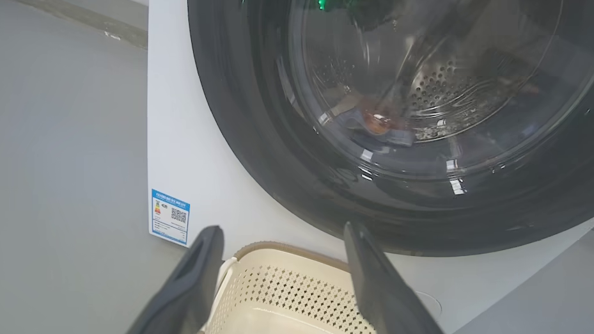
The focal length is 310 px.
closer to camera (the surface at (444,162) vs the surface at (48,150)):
The surface at (444,162).
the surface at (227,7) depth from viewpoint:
29.3 cm.
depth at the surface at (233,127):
35.6 cm.
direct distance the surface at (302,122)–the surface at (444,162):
17.9 cm.
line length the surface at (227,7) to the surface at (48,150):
59.0 cm.
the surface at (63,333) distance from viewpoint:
39.4 cm.
